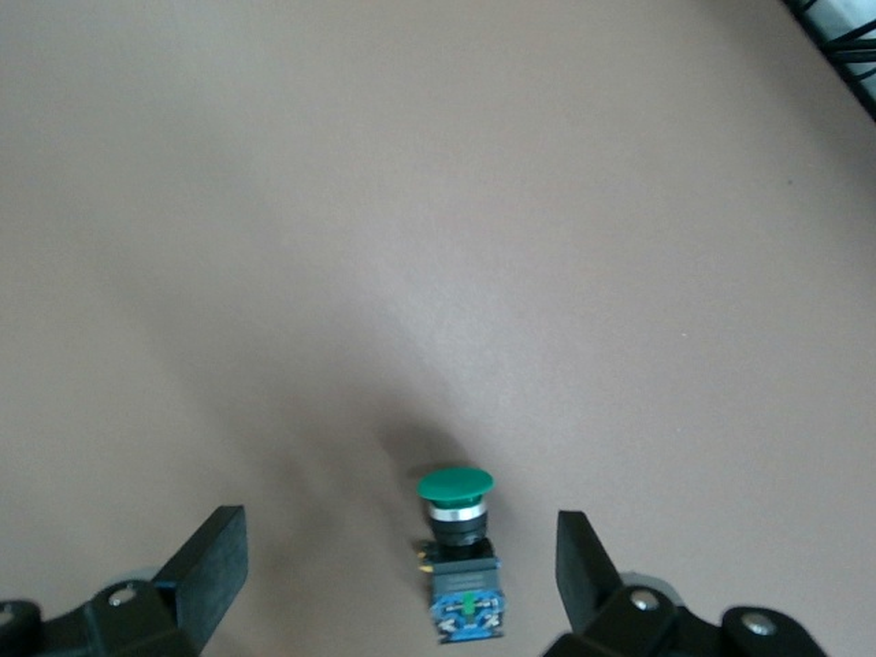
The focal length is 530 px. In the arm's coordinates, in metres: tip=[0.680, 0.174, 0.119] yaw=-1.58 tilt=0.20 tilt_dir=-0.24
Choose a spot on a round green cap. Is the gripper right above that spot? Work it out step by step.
Round green cap: at (455, 486)
Spot straight below the gripper: (409, 459)
Offset right in the image ≈ 0.023 m
Offset up in the image ≈ -0.009 m
Image right, in the arm's axes = (cos(yaw), sin(yaw)) = (cos(-1.58), sin(-1.58)) = (-0.009, -1.000)
Image up, in the arm's axes = (-sin(yaw), cos(yaw)) = (1.000, -0.009)
Move = offset right · image right + offset up · image up = 0.023 · (-0.009, -1.000) + (-0.009) · (1.000, -0.009) = (-0.009, -0.023) m
New position = tip + move = (0.680, 0.174) + (-0.009, -0.023) = (0.671, 0.151) m
Distance to move = √((-0.009)² + (-0.023)²) = 0.025 m
Lined up (within 0.02 m)? 0.025 ≥ 0.02, so no
